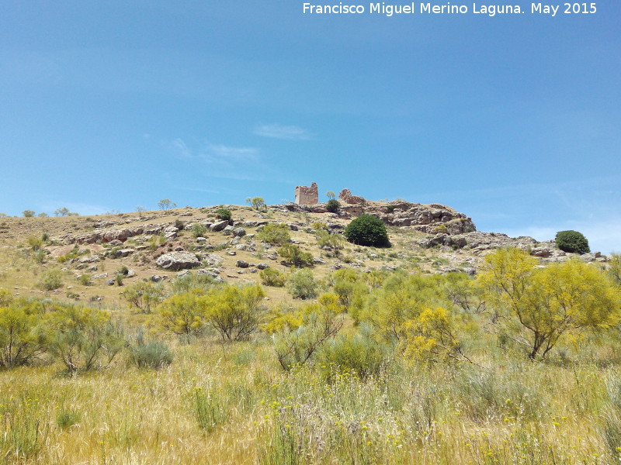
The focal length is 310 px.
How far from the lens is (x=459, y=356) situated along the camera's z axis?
248 inches

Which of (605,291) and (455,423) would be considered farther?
(605,291)

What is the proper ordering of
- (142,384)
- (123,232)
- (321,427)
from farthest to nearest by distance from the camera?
1. (123,232)
2. (142,384)
3. (321,427)

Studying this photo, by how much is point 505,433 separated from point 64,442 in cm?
420

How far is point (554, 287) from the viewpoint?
6121mm

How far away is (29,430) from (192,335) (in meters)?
8.58

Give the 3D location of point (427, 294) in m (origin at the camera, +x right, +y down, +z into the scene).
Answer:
(4.27, 2.25, 11.39)

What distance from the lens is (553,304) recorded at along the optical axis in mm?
5996

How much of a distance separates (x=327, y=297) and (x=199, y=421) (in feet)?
30.1

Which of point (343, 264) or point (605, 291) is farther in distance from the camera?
point (343, 264)

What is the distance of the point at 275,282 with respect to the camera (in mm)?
24344

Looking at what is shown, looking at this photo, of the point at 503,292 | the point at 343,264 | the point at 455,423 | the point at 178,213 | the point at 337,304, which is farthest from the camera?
the point at 178,213

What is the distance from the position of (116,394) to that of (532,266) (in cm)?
801

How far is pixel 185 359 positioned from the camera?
289 inches

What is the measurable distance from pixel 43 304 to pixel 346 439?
18.6 meters

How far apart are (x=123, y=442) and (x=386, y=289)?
1216 centimetres

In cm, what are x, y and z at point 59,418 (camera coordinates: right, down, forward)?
(-285, 212, 354)

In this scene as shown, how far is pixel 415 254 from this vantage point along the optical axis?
135ft

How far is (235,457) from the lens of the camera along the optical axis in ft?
9.16

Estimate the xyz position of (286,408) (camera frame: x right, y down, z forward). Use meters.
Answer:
(-0.22, 1.63, 2.88)

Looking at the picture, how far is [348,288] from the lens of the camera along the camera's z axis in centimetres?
1734

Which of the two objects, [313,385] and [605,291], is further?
[605,291]

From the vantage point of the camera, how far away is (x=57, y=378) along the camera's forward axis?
6.10 meters
